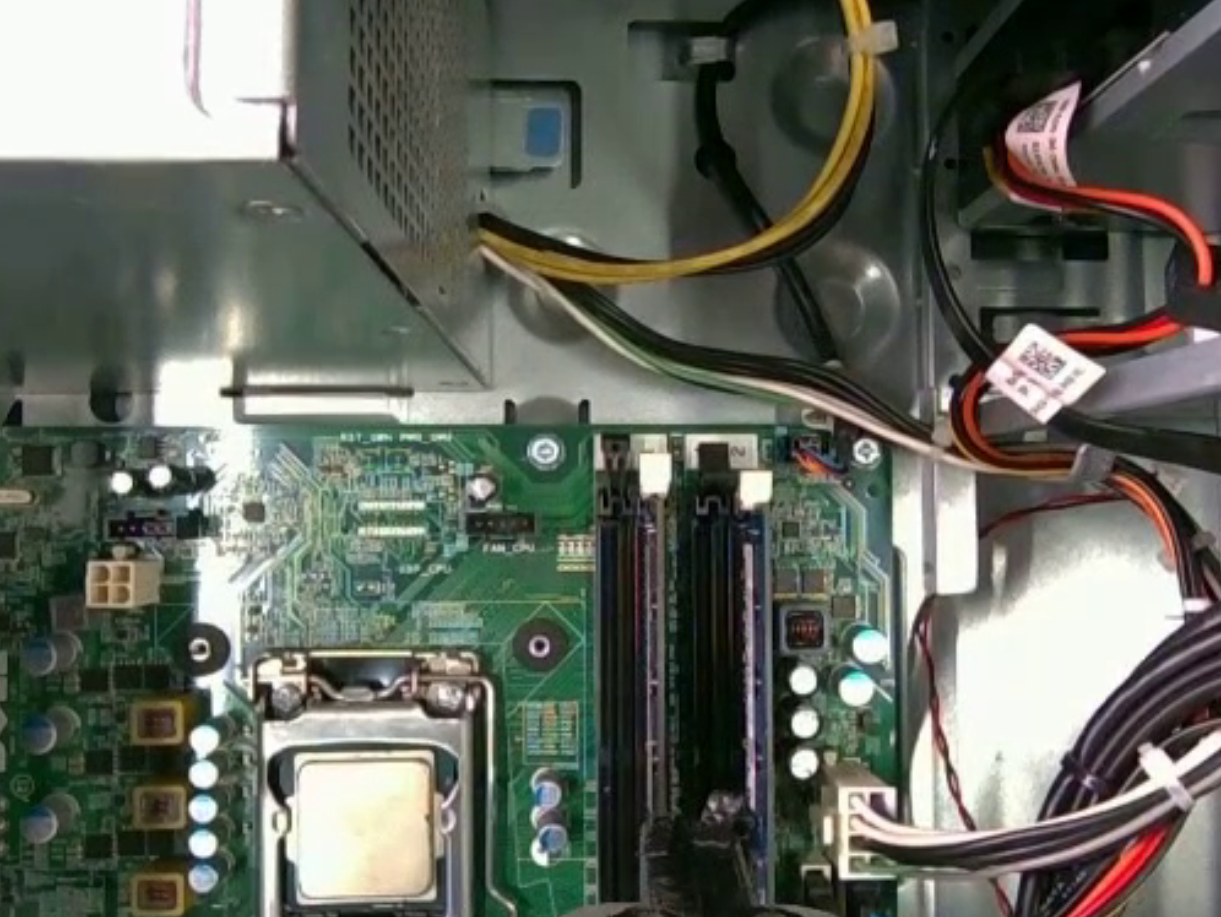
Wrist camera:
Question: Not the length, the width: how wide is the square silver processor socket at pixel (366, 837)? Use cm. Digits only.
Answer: 3.1

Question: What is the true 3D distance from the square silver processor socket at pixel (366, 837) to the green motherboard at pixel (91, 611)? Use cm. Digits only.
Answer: 7.9

